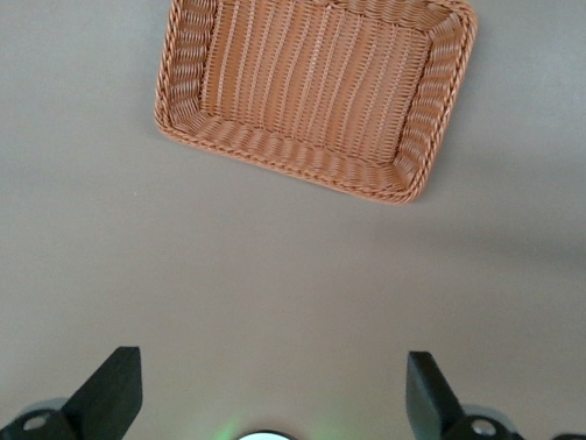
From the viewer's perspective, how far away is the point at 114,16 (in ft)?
1.92

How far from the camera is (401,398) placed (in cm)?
69.7

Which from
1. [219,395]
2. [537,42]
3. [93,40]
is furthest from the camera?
[219,395]

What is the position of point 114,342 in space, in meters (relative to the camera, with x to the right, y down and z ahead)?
(-0.283, 0.195, 0.727)

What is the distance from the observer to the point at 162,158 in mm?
633

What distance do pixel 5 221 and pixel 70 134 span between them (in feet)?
0.59

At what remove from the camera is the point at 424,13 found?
0.51 meters

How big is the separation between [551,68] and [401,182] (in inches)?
9.19

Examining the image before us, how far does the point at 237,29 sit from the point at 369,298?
16.17 inches

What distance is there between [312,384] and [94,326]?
0.35 metres

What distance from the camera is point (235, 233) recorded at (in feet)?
2.14

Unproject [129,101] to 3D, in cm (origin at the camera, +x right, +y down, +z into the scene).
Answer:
(-22.3, -16.2, 61.6)

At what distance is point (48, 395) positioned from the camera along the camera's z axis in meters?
0.77

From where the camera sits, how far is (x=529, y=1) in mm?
526

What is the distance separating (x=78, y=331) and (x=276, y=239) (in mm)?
361

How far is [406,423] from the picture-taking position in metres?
0.71

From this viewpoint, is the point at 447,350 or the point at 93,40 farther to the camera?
the point at 447,350

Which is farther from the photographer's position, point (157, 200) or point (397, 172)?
point (157, 200)

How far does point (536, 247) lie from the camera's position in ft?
2.00

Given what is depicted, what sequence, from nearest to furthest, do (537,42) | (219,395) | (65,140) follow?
(537,42), (65,140), (219,395)

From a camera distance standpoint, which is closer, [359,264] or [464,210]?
[464,210]

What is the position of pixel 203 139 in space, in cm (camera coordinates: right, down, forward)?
(-11.3, -10.2, 56.8)

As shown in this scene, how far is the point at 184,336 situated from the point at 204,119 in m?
0.34
